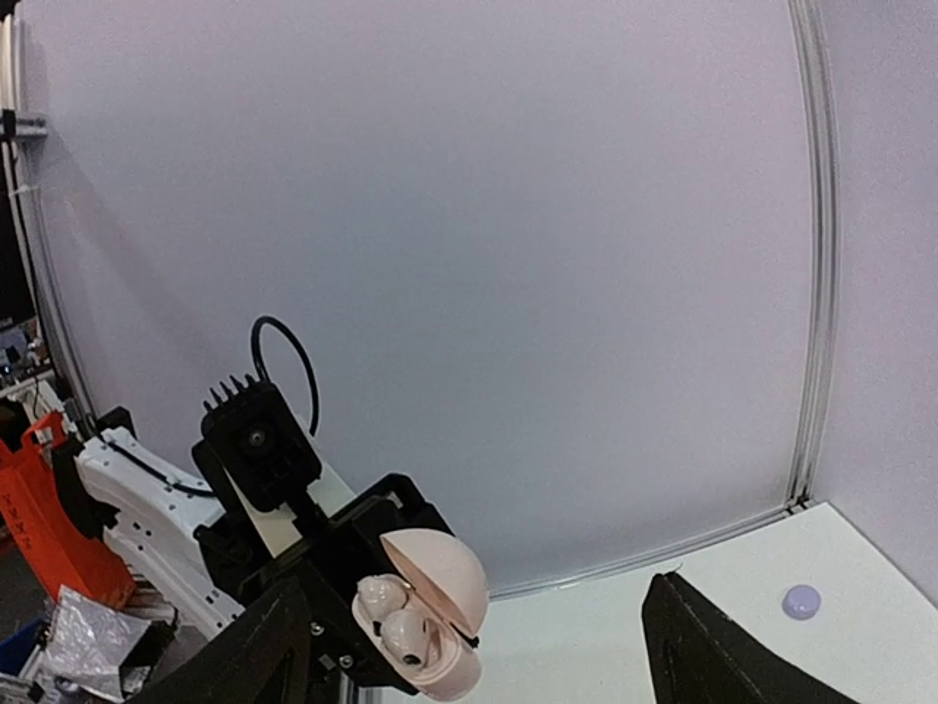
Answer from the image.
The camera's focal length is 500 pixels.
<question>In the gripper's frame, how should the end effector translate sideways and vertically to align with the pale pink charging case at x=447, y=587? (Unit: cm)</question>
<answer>0.7 centimetres to the left, 2.1 centimetres down</answer>
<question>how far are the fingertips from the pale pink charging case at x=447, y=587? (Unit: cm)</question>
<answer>3.2 centimetres</answer>
